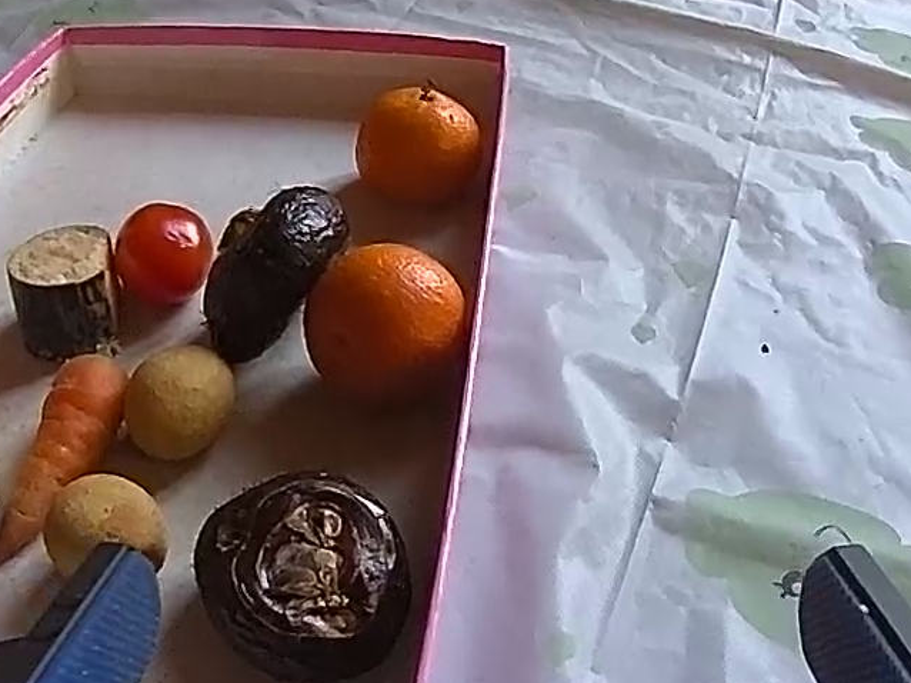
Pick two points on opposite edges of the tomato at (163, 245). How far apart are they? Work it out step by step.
Actual size: about 3.0 cm
Opposite edges: (142, 305), (179, 204)
Size in pixels = sqrt((179 - 142)^2 + (305 - 204)^2) = 108 px
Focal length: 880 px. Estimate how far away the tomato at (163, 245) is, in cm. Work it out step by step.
Depth = focal length * actual size / size in pixels = 880 * 3.0 / 108 = 24.4 cm
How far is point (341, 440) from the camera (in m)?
0.211
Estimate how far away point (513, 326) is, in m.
0.245
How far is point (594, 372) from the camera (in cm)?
23.2
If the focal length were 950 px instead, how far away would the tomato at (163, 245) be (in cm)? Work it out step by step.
Depth = focal length * actual size / size in pixels = 950 * 3.0 / 108 = 26.4 cm
